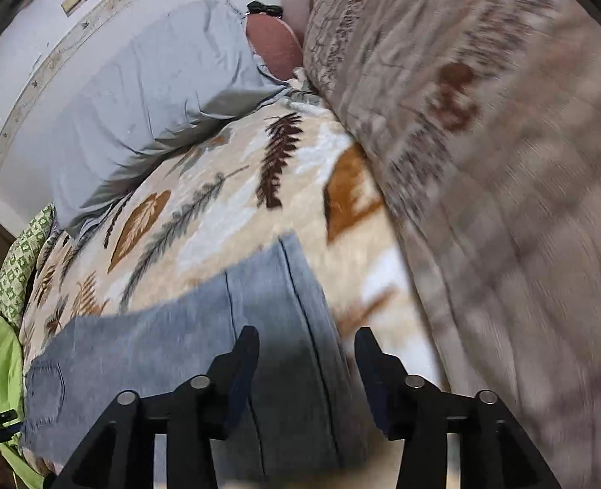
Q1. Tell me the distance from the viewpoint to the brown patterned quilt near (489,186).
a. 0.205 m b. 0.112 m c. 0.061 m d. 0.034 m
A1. b

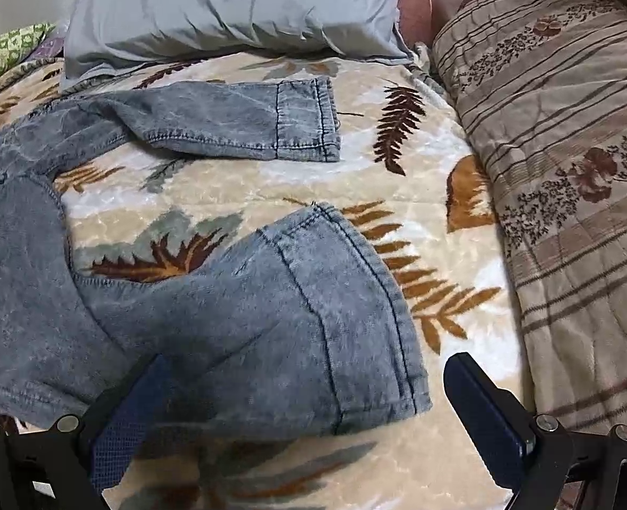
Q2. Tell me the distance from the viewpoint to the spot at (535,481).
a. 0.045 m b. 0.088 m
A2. a

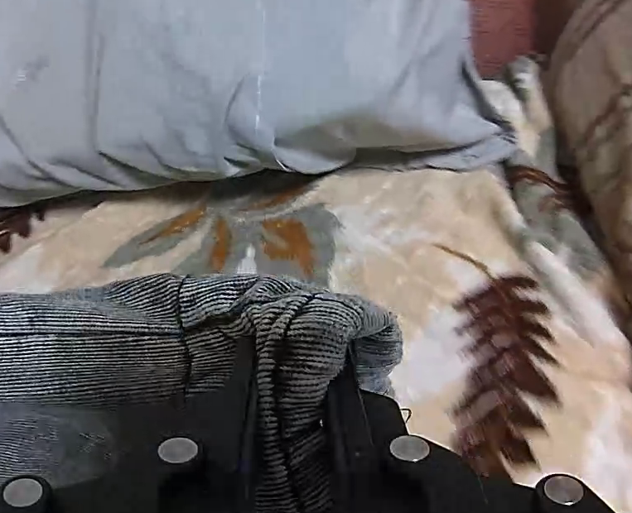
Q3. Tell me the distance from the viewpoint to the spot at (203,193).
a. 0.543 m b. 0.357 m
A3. b

